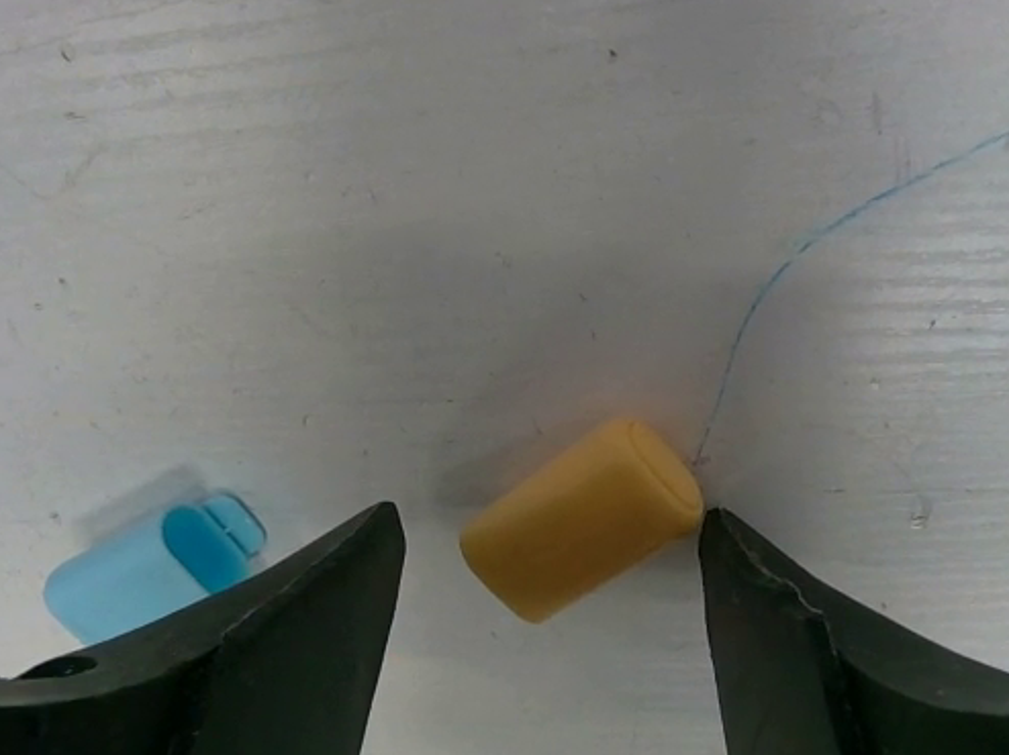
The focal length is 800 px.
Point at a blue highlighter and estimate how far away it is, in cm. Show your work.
Pixel: (186, 551)
Endpoints: (53, 614), (258, 521)
Apparent size = sqrt((258 - 53)**2 + (614 - 521)**2) = 225 px
Actual size ~ 4.7 cm
Depth = focal length * actual size / apparent size = 800 * 4.7 / 225 = 16.7 cm
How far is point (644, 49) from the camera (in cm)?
11.3
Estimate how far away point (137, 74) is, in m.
0.127
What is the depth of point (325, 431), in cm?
15.4
